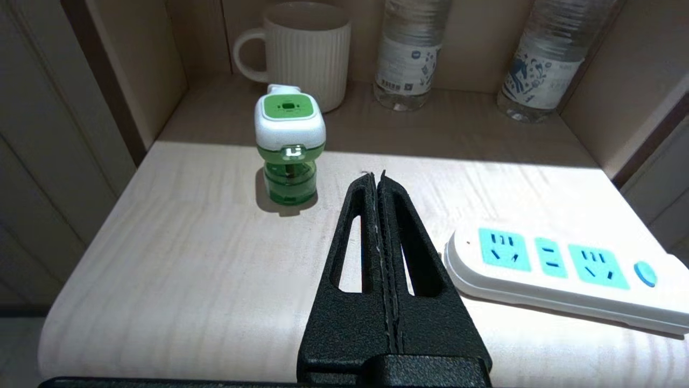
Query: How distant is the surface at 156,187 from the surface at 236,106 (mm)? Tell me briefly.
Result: The estimated distance from the surface at 156,187 to the surface at 236,106 is 144 mm.
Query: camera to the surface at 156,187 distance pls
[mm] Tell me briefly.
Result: The range from the camera to the surface at 156,187 is 302 mm.
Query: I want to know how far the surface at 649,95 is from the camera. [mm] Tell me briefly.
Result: From where the picture was taken, the surface at 649,95 is about 324 mm away.
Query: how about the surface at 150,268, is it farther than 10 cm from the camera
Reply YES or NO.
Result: YES
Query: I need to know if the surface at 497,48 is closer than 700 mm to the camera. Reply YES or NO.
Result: YES
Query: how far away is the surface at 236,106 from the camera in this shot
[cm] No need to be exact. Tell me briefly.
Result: The distance from the camera to the surface at 236,106 is 40 cm.
